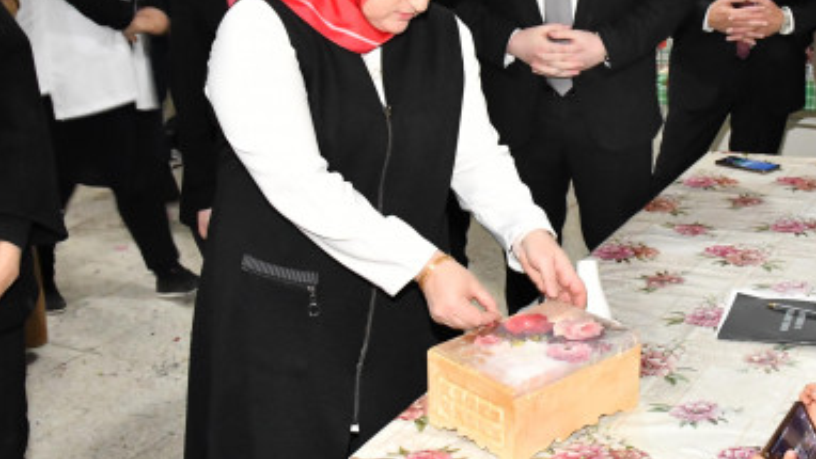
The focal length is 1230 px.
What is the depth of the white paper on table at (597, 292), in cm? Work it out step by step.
Edges: (584, 258), (602, 318)
True size ≈ 9.5 cm
Apparent size = sqrt((602 - 584)^2 + (318 - 258)^2) = 63 px
Distance from the camera = focal length * true size / apparent size = 1230 * 9.5 / 63 = 185.5 cm
